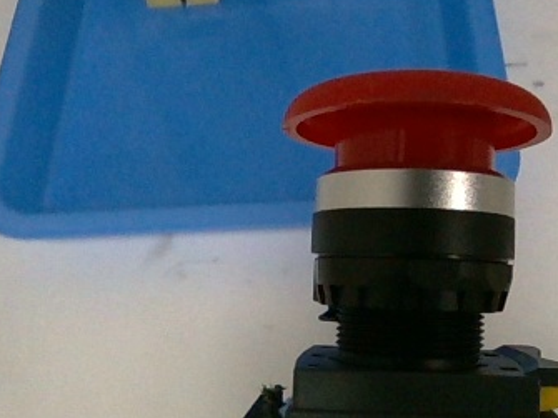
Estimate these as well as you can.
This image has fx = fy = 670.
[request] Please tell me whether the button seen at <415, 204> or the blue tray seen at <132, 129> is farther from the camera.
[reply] The blue tray.
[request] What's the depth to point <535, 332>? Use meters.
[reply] ~0.294 m.
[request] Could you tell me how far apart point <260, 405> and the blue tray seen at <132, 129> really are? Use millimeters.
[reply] ~310 mm.
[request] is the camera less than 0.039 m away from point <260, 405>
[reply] No.
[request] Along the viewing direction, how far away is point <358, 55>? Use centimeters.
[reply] ~38.4 cm.
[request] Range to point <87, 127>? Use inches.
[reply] ~15.1 in.
